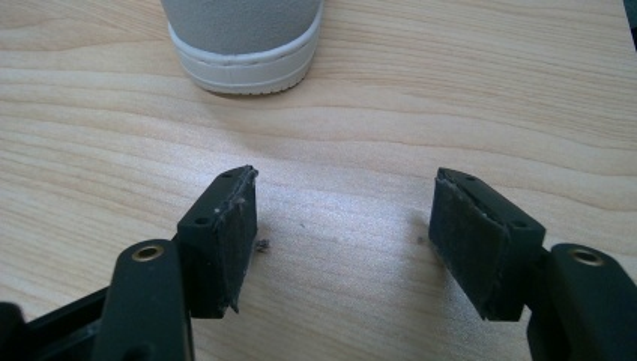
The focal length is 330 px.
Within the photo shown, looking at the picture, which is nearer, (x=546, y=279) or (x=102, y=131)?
(x=546, y=279)

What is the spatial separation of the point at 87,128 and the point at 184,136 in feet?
0.126

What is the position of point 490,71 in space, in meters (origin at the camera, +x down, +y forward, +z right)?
(-0.048, 0.144, 0.076)

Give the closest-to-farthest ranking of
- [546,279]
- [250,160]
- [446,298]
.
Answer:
[546,279]
[446,298]
[250,160]

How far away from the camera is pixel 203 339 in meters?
0.090

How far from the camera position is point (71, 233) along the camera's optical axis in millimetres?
105

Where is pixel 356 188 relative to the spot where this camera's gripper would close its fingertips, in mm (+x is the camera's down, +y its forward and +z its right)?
(-4, 2, 5)

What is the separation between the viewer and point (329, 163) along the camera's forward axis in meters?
0.119

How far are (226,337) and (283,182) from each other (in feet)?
0.168

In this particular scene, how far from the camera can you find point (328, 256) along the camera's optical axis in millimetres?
102

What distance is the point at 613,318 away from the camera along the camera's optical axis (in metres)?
0.048

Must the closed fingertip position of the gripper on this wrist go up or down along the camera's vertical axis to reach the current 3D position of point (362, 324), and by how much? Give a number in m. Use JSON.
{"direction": "down", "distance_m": 0.034}

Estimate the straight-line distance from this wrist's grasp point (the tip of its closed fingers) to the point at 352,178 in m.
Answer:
0.009

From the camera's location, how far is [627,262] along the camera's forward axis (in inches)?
4.04

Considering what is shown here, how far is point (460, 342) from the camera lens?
0.298 ft

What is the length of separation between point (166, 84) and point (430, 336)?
136 mm

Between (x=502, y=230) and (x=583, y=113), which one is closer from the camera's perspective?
(x=502, y=230)

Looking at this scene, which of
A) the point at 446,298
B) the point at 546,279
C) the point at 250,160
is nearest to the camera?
the point at 546,279

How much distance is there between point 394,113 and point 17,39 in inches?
6.94

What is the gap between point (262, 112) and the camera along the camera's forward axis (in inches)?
5.15

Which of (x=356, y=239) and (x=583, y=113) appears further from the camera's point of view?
(x=583, y=113)

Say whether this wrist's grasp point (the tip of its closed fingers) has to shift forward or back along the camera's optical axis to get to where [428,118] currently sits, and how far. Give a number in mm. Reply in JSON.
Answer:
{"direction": "forward", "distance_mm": 18}

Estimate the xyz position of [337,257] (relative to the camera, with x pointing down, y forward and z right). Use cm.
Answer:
(2.4, 10.2, 0.6)

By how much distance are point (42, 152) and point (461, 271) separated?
5.79 inches

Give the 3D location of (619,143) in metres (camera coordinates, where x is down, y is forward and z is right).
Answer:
(-0.014, 0.125, 0.117)

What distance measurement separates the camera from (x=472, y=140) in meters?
0.125
